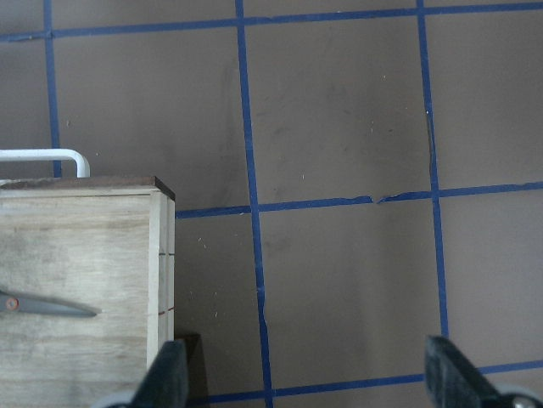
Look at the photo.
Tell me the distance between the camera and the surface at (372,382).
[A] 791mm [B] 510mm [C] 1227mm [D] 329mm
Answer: B
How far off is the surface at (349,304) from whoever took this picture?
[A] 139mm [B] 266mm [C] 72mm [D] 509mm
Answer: D
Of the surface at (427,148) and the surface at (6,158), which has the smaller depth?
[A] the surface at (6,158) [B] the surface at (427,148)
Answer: A
